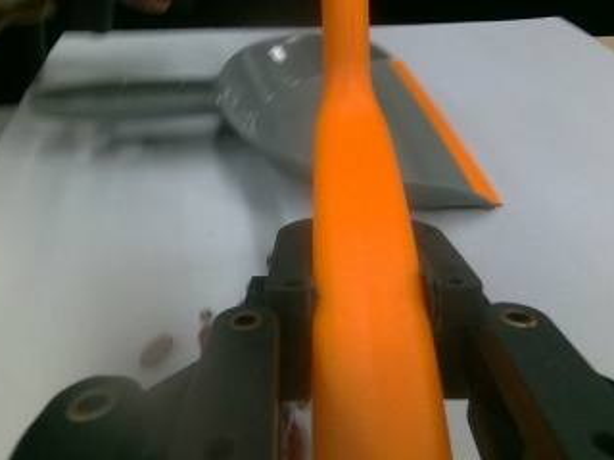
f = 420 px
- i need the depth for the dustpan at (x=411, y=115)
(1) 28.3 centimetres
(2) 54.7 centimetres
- (1) 28.3 centimetres
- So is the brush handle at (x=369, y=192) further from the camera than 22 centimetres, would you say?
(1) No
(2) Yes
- (1) No
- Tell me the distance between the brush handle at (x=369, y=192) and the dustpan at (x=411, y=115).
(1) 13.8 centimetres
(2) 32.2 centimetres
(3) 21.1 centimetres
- (3) 21.1 centimetres
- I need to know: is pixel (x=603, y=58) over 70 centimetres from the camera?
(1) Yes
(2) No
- (2) No
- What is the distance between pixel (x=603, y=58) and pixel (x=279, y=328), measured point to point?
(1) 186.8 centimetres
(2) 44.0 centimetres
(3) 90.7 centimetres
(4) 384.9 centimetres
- (2) 44.0 centimetres
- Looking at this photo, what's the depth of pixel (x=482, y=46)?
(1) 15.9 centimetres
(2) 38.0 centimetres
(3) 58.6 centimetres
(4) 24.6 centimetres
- (2) 38.0 centimetres
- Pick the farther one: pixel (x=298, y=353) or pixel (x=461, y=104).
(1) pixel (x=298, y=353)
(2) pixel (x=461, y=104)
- (2) pixel (x=461, y=104)
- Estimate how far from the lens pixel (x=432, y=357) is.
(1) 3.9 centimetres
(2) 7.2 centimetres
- (2) 7.2 centimetres
